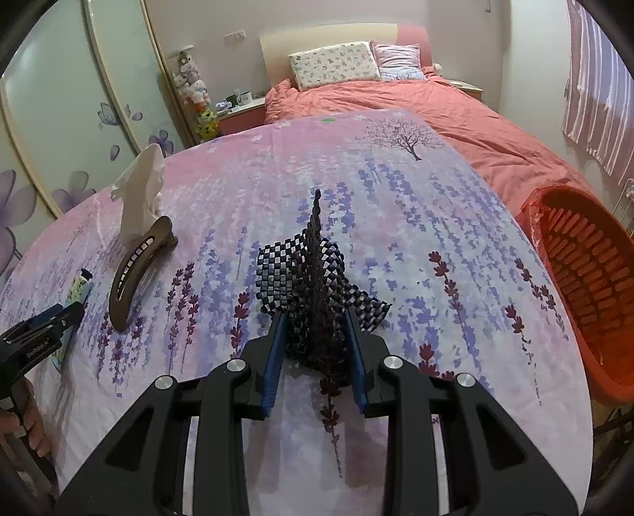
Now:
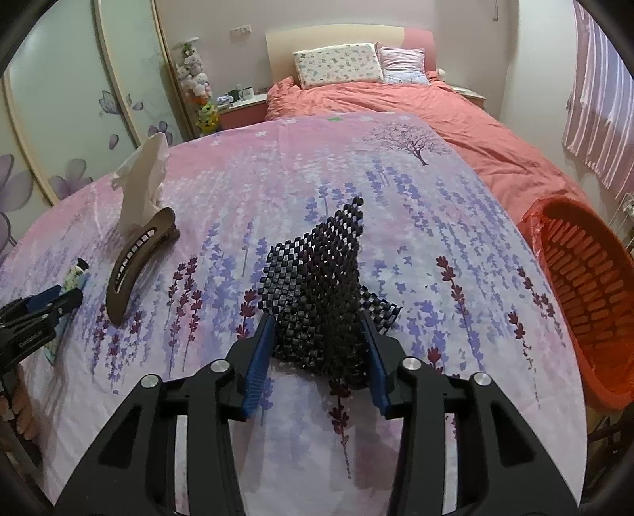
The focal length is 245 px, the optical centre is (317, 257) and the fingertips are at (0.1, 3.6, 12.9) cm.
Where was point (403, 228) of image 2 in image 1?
[395, 224]
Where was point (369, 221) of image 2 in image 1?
[360, 220]
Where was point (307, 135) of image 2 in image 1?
[300, 138]
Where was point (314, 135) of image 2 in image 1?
[307, 137]
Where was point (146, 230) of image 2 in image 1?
[145, 239]
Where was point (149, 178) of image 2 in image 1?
[146, 188]
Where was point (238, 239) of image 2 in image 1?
[233, 244]
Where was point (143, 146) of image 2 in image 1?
[139, 157]
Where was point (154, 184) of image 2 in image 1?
[152, 194]
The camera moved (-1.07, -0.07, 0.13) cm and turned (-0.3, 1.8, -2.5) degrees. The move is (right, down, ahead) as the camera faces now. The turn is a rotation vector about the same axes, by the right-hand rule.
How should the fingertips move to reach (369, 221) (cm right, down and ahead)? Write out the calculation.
Match in image 1: (360, 220)
Lens distortion: small
Without the rotation = (360, 220) rotated by (0.3, -1.8, 2.5) degrees = (354, 221)
Parallax in x = 354 - 369 = -15 px
Pixels from centre = 354 - 317 = 37 px
Depth = (focal length * move right - pixels from centre * move ahead) / parallax = (245 * (-1.07) - 37 * 0.13) / (-15) = (-262.15 - 4.81) / (-15) = -266.96 / (-15) = 17.8 cm
Right of the camera = (x - centre x) * depth / focal length = (369 - 317) * 17.8 / 245 = 3.8 cm
Down from the camera = (y - centre y) * depth / focal length = (221 - 257) * 17.8 / 245 = -2.6 cm
From the fingertips = (right, down, depth) - fingertips = (3.8, -2.6, 17.8) - (0.1, 3.6, 12.9) = (3.7, -6.2, 4.9) cm
Between the fingers? no
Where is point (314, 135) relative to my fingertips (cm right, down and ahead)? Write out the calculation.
Match in image 1: (307, 137)
Lens distortion: small
Without the rotation = (307, 137) rotated by (0.3, -1.8, 2.5) degrees = (305, 135)
Parallax in x = 305 - 314 = -9 px, too small to triangulate
Depth ~ 28.9 cm
Right of the camera ~ -0.5 cm
Down from the camera ~ -15.7 cm
From the fingertips = (right, down, depth) - fingertips = (-0.5, -15.7, 28.9) - (0.1, 3.6, 12.9) = (-0.6, -19.3, 16.0) cm
Between the fingers? no
